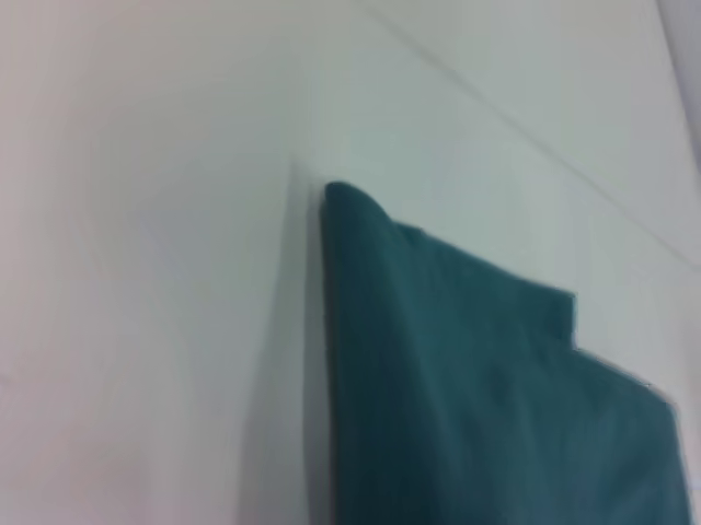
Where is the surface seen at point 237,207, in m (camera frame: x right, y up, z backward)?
(-0.040, 0.023, -0.250)

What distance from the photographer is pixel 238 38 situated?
10.98 inches

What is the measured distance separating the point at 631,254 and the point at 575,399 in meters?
0.299

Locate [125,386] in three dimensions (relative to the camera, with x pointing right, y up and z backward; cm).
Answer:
(-6.4, -3.5, -19.7)

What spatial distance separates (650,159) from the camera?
0.714 meters

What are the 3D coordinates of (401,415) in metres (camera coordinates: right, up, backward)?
(0.021, -0.053, -0.238)

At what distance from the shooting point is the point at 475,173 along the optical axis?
406 mm

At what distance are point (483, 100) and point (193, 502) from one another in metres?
0.332

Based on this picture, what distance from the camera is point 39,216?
7.58 inches

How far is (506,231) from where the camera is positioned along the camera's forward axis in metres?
0.414

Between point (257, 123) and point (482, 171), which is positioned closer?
point (257, 123)

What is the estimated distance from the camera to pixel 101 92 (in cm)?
22.0

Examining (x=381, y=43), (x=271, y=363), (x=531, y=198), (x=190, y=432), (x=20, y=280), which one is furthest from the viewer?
(x=531, y=198)

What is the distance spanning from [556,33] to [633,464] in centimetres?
40.8

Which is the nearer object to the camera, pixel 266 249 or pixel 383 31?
pixel 266 249

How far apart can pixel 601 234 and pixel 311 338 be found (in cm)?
36.1

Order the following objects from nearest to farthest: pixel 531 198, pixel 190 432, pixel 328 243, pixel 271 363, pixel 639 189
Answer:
pixel 190 432 < pixel 271 363 < pixel 328 243 < pixel 531 198 < pixel 639 189

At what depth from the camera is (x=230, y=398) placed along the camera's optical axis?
0.224 m

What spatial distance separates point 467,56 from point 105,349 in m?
0.334

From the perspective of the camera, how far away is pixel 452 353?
11.35 inches

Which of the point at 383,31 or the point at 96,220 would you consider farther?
the point at 383,31

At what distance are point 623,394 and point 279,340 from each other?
199 mm

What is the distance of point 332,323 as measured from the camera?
0.879ft
